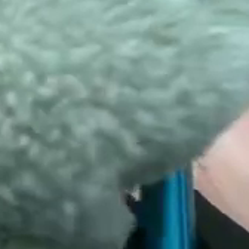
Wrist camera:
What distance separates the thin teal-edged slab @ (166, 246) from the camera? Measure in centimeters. 8.2 centimeters.
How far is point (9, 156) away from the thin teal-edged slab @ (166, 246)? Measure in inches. 1.3 inches.
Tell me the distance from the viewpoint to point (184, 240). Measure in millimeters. 81 millimeters.
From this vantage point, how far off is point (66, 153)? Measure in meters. 0.065 meters.
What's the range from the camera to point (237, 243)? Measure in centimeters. 7.8 centimeters.
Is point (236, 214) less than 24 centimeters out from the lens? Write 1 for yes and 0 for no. 0
